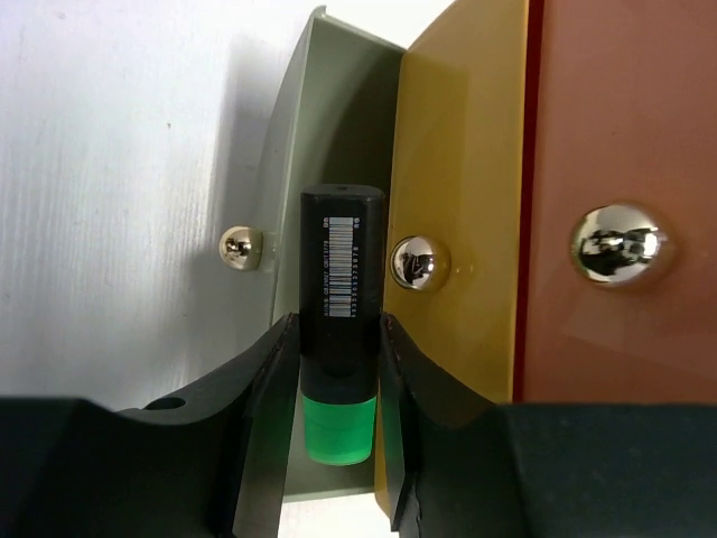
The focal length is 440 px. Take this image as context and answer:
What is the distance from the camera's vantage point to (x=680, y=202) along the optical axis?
0.097m

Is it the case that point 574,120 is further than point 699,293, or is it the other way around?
point 574,120

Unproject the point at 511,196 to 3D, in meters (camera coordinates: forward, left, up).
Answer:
(0.139, -0.048, 0.025)

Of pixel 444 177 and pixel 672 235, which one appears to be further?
pixel 444 177

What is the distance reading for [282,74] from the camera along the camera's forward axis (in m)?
0.289

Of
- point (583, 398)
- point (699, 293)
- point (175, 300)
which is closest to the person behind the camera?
point (699, 293)

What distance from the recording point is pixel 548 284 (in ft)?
0.412

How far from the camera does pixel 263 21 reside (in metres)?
0.284

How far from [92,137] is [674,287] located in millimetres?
272

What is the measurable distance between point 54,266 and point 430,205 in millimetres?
199

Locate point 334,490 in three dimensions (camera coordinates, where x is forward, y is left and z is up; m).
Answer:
(0.194, 0.011, -0.095)

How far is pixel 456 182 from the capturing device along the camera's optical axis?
0.164 meters

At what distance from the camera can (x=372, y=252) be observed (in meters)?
0.127

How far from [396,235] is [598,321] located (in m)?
0.100

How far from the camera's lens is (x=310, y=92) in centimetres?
20.6

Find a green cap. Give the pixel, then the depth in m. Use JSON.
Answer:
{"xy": [338, 432], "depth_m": 0.147}

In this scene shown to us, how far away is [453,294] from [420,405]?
88 millimetres

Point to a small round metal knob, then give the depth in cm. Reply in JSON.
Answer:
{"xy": [420, 263], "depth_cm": 16.0}

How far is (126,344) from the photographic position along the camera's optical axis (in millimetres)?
243
